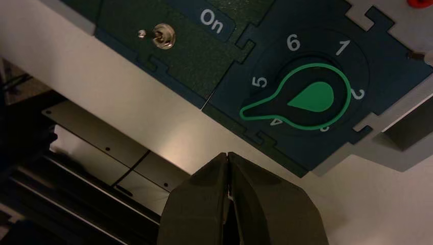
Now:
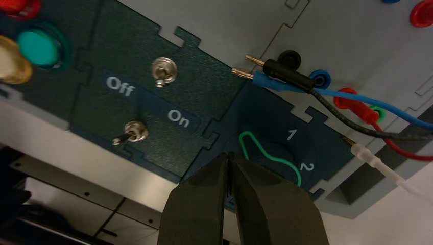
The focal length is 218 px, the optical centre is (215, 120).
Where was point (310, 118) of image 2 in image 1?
[370, 23]
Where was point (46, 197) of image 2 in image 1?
[70, 147]
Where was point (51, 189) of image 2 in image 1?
[76, 139]
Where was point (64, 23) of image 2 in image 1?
out of view
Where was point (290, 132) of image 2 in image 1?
[342, 44]
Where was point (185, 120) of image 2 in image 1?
[218, 24]
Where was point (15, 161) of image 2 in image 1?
[48, 107]
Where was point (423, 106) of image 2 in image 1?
out of view
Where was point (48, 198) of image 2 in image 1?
[72, 149]
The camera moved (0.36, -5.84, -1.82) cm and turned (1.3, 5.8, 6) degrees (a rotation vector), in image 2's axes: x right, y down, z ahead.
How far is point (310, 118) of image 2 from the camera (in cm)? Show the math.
Match in image 1: (370, 23)
Lens distortion: small
Without the rotation = (370, 23) rotated by (-1.3, -5.8, -6) degrees = (328, 21)
Shift in y = 21 - 118 = -97 px
Pixels from centre = 21 - 120 = -99 px
Depth = (focal length * move down - pixels from centre * move ahead) / shift = (218 * (-5.84) - (-99) * (-1.82)) / (-97) = (-1273.12 - 180.18) / (-97) = -1453.3 / (-97) = 15.0 cm
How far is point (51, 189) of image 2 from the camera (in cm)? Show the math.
Match in image 1: (76, 139)
Lens distortion: small
Without the rotation = (76, 139) rotated by (-1.3, -5.8, -6) degrees = (46, 162)
Shift in y = 162 - 189 = -27 px
Pixels from centre = 162 - 120 = 42 px
Depth = (focal length * move down - pixels from centre * move ahead) / shift = (218 * (-5.84) - 42 * (-1.82)) / (-27) = (-1273.12 - (-76.44)) / (-27) = -1196.68 / (-27) = 44.3 cm
